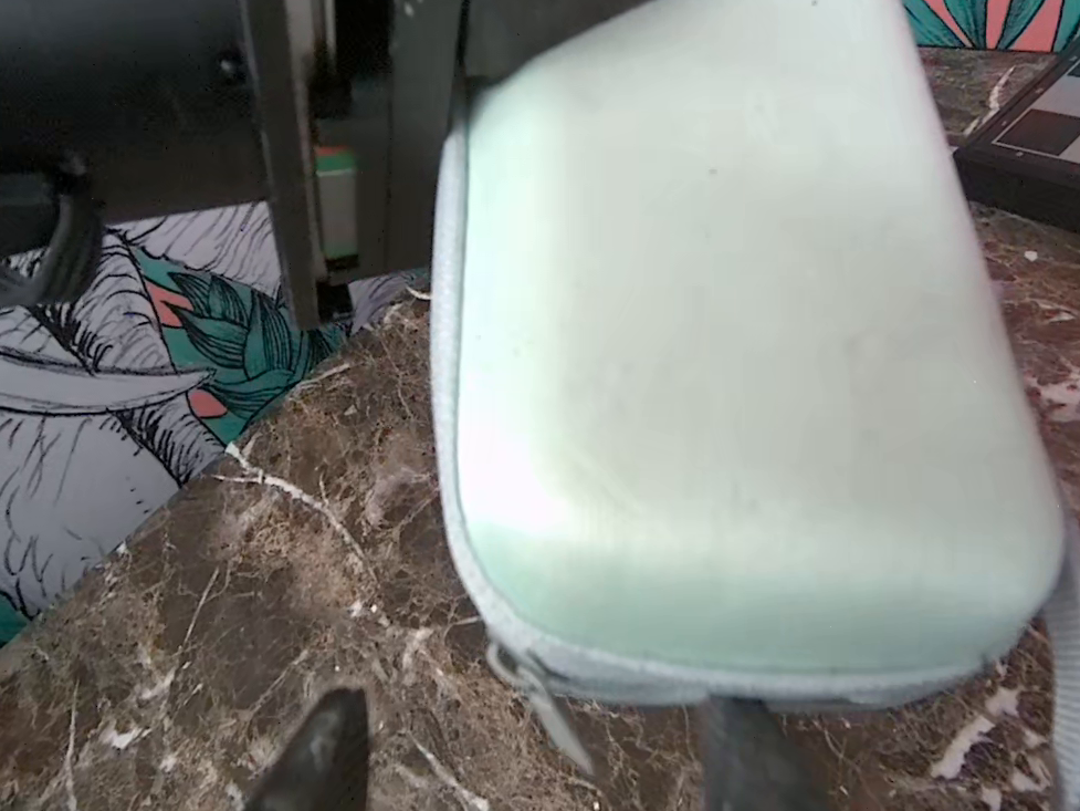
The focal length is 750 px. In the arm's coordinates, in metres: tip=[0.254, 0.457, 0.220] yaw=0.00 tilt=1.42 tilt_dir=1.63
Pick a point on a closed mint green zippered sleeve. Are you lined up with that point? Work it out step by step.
Closed mint green zippered sleeve: at (723, 304)
Spot straight below the gripper: (561, 728)
Gap right in the picture ≈ 0.033 m
Gap up in the picture ≈ 0.031 m
Picture right, in the arm's axes = (cos(yaw), sin(yaw)) = (cos(0.00), sin(0.00)) = (1.000, 0.000)
Picture up, in the arm's axes = (-sin(yaw), cos(yaw)) = (0.000, 1.000)
Move = gap right * picture right + gap up * picture up = 0.033 * (1.000, 0.000) + 0.031 * (0.000, 1.000) = (0.033, 0.031) m
Goal = tip + move = (0.254, 0.457) + (0.033, 0.031) = (0.287, 0.488) m
Distance to move = sqrt(0.033^2 + 0.031^2) = 0.045 m
Lined up (within 0.02 m)? 0.045 >= 0.02, so no
